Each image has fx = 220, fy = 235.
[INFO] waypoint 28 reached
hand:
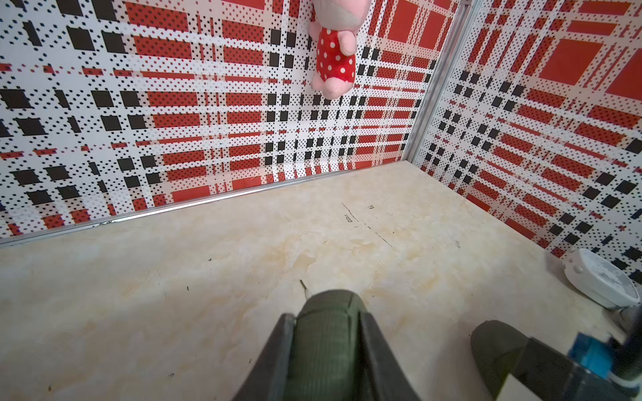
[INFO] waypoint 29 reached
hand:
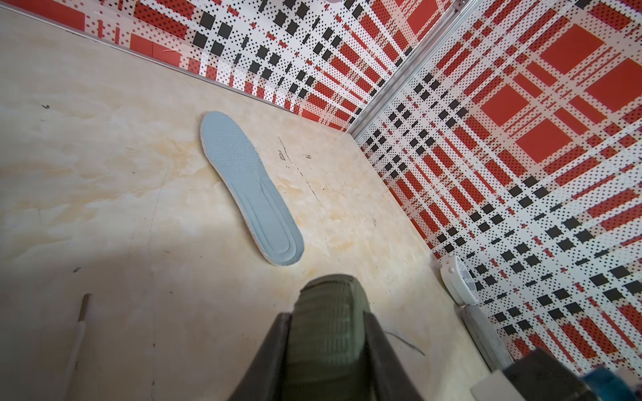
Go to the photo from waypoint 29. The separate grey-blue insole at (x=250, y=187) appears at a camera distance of 0.291 m.
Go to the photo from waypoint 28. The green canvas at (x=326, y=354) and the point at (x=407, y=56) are 0.676 m apart.
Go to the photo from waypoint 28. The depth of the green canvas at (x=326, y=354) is 0.070 m.
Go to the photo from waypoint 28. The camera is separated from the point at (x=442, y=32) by 0.596 m.
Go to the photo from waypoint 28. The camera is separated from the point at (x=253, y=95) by 0.432 m.
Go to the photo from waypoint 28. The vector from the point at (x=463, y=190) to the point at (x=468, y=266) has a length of 0.333 m.
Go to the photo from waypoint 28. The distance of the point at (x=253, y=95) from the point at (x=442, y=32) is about 0.529 m.
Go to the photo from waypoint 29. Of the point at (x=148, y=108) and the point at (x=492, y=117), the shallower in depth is the point at (x=148, y=108).
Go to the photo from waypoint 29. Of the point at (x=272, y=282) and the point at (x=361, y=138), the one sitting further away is the point at (x=361, y=138).
